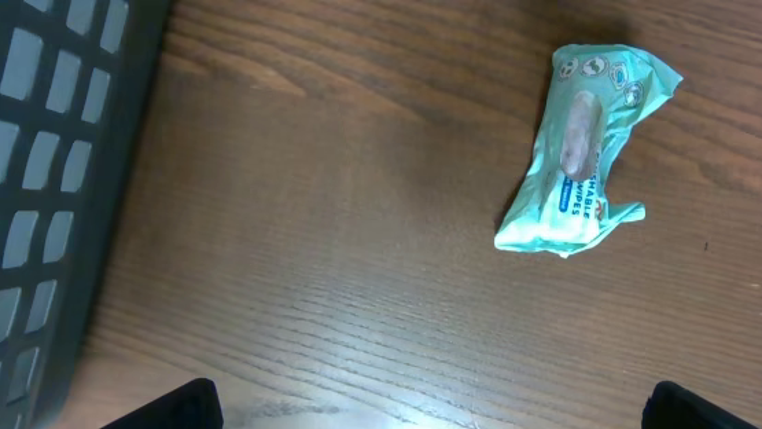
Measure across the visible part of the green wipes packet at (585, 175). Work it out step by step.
Real span: about 11.0 cm
Edges: (560, 255), (627, 47)
Span in the image = sqrt((627 - 560)^2 + (255 - 47)^2) = 219 px
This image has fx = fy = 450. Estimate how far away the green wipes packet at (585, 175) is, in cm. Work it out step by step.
Distance = focal length * real span / span in the image = 450 * 11.0 / 219 = 22.6 cm
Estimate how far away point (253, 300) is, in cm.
27.3
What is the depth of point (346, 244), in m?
0.271
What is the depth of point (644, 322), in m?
0.271
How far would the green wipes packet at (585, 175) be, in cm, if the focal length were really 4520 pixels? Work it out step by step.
Distance = focal length * real span / span in the image = 4520 * 11.0 / 219 = 227.0 cm
